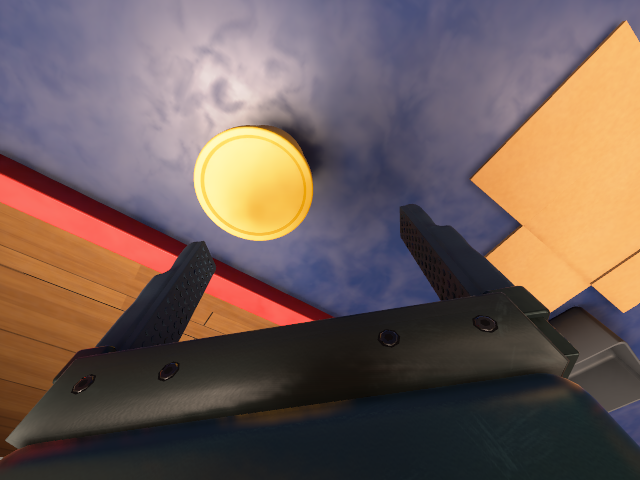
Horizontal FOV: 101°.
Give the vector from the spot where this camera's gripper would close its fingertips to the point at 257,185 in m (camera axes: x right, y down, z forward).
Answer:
(-0.035, -0.038, 0.036)

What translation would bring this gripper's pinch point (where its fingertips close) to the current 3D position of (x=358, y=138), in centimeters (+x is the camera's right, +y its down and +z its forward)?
(4.5, -9.2, 8.8)

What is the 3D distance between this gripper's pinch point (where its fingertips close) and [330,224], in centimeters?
13.2

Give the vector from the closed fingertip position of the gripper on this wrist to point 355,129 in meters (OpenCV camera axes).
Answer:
(0.041, -0.098, 0.084)

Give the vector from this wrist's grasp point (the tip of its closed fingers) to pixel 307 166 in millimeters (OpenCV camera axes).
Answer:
(1, -50, 29)

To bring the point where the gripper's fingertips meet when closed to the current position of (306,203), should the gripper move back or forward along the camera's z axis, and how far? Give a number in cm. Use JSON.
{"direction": "forward", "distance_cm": 4.2}

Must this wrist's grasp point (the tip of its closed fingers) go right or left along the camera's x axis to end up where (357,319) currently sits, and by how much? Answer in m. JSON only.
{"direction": "right", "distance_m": 0.019}

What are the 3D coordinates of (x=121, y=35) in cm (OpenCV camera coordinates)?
(-14.9, -15.3, 19.7)

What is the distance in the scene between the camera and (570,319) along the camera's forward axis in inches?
13.76

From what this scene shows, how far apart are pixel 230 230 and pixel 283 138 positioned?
81 mm

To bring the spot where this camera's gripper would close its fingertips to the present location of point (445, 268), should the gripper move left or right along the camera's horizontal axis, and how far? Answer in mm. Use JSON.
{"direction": "right", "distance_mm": 56}

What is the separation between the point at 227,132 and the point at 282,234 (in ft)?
0.265

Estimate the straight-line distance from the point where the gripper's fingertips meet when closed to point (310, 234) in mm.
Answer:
135

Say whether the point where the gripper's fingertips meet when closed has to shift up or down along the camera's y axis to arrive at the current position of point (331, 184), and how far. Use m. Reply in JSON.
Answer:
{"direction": "up", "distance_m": 0.054}

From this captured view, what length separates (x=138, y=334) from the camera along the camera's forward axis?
0.092m

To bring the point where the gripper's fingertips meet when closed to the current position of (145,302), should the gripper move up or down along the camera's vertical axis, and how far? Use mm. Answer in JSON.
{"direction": "down", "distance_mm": 26}

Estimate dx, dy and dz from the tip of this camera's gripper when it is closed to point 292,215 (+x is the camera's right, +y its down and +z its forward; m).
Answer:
(-0.012, -0.018, 0.049)

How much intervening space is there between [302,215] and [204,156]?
0.078m

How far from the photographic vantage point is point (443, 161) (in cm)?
25.4

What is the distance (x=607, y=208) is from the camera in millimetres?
283
